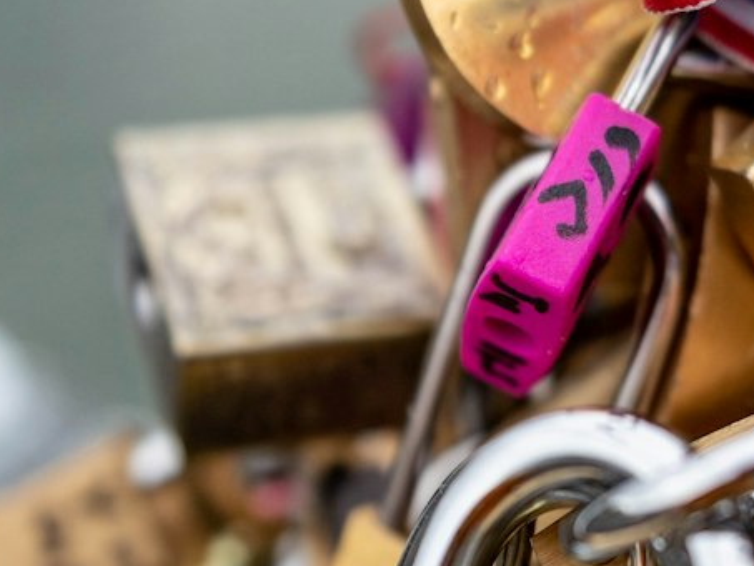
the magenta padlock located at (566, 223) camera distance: 24.1 cm
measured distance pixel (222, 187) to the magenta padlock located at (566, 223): 11.1 cm
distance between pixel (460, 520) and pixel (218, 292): 11.1 cm
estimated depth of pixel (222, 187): 34.1 cm
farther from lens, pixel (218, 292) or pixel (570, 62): pixel (218, 292)
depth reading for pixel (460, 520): 21.8 cm
